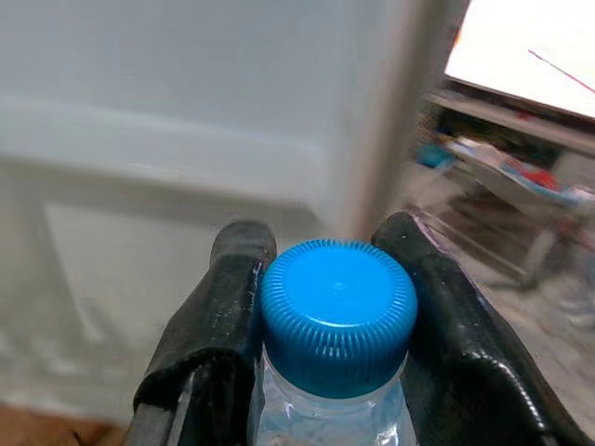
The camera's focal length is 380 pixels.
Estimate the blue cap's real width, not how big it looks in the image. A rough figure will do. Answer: Approximately 27 millimeters.
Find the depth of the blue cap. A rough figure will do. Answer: 67 millimeters, roughly.
